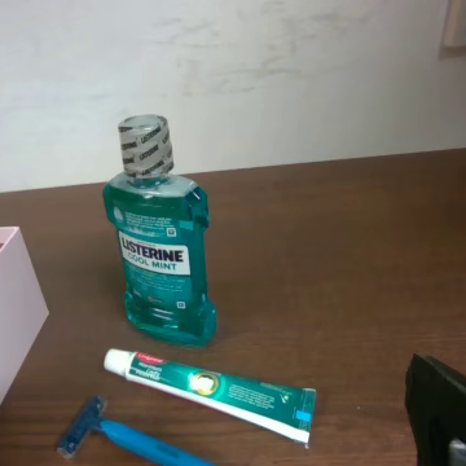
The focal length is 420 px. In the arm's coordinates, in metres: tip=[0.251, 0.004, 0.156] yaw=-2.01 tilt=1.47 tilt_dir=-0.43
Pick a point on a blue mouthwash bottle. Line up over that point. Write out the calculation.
Blue mouthwash bottle: pixel (155, 199)
Where the gripper would land: below the image
Offset right in the image ≈ -0.016 m
Offset up in the image ≈ 0.171 m
Image right, in the arm's axes = (cos(yaw), sin(yaw)) = (cos(-2.01), sin(-2.01)) = (-0.425, -0.905)
Image up, in the arm's axes = (-sin(yaw), cos(yaw)) = (0.905, -0.425)
Move = offset right · image right + offset up · image up = -0.016 · (-0.425, -0.905) + 0.171 · (0.905, -0.425) = (0.162, -0.058) m
Goal = tip + move = (0.251, 0.004) + (0.162, -0.058) = (0.413, -0.054) m
Distance to move = √(0.162² + (-0.058)²) = 0.172 m
Already lined up (within 0.02 m)? 0.172 ≥ 0.02, so no
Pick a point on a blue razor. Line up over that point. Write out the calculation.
Blue razor: pixel (130, 439)
Where the gripper would land: below the image
Offset right in the image ≈ -0.045 m
Offset up in the image ≈ 0.093 m
Image right, in the arm's axes = (cos(yaw), sin(yaw)) = (cos(-2.01), sin(-2.01)) = (-0.425, -0.905)
Image up, in the arm's axes = (-sin(yaw), cos(yaw)) = (0.905, -0.425)
Move = offset right · image right + offset up · image up = -0.045 · (-0.425, -0.905) + 0.093 · (0.905, -0.425) = (0.103, 0.001) m
Goal = tip + move = (0.251, 0.004) + (0.103, 0.001) = (0.354, 0.005) m
Distance to move = √(0.103² + 0.001²) = 0.103 m
Already lined up (within 0.02 m)? 0.103 ≥ 0.02, so no
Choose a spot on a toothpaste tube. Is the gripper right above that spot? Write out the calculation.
Toothpaste tube: pixel (276, 407)
Where the gripper would land: below the image
Offset right in the image ≈ 0.047 m
Offset up in the image ≈ 0.106 m
Image right, in the arm's axes = (cos(yaw), sin(yaw)) = (cos(-2.01), sin(-2.01)) = (-0.425, -0.905)
Image up, in the arm's axes = (-sin(yaw), cos(yaw)) = (0.905, -0.425)
Move = offset right · image right + offset up · image up = 0.047 · (-0.425, -0.905) + 0.106 · (0.905, -0.425) = (0.076, -0.088) m
Goal = tip + move = (0.251, 0.004) + (0.076, -0.088) = (0.327, -0.084) m
Distance to move = √(0.076² + (-0.088)²) = 0.116 m
Lined up (within 0.02 m)? 0.116 ≥ 0.02, so no
